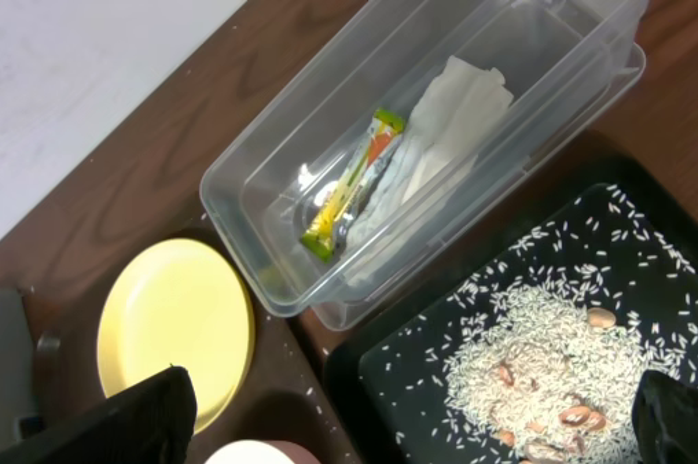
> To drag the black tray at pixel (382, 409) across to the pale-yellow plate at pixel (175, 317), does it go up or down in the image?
up
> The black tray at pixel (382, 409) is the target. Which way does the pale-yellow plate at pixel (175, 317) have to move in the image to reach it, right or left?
right
